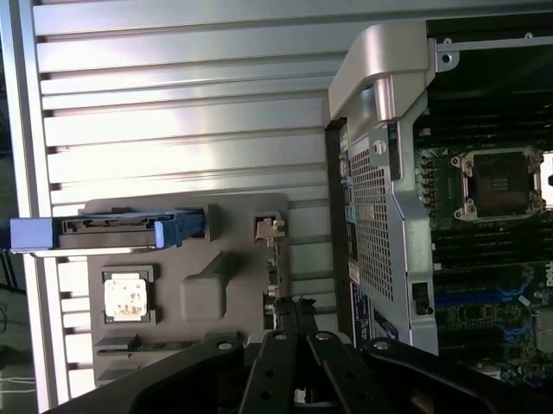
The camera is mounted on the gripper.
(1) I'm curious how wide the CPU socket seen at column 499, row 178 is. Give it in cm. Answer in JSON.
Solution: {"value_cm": 8.2}
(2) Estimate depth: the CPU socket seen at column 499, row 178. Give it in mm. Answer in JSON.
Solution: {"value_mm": 353}
